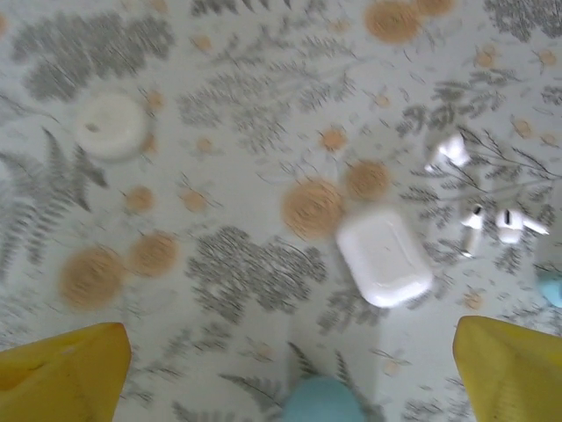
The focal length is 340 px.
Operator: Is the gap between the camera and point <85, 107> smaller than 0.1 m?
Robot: No.
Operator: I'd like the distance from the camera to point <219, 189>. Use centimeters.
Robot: Roughly 23.1 cm from the viewpoint.
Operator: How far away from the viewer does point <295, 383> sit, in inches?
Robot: About 7.6 in from the camera.
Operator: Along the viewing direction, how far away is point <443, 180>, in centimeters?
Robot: Roughly 22.9 cm from the viewpoint.
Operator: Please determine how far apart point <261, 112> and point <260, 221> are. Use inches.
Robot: Approximately 3.3 in.
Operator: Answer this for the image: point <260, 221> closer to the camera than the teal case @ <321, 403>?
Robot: No.
